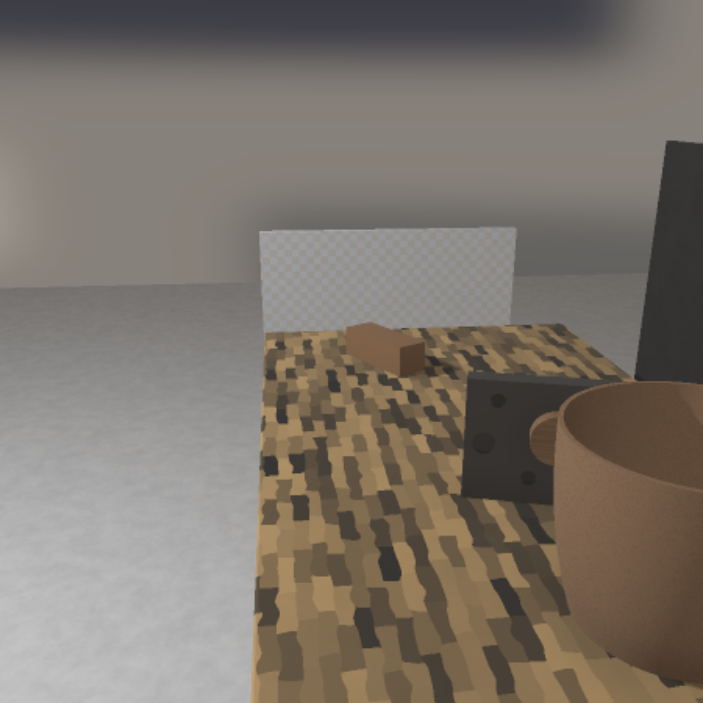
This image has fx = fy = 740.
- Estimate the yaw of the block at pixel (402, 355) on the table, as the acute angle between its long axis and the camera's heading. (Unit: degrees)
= 37
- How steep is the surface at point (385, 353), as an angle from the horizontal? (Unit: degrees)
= 90
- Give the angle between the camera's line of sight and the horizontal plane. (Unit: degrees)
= 18
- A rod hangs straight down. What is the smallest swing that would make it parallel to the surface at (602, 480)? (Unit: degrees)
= 1
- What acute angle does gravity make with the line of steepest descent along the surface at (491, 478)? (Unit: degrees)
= 0
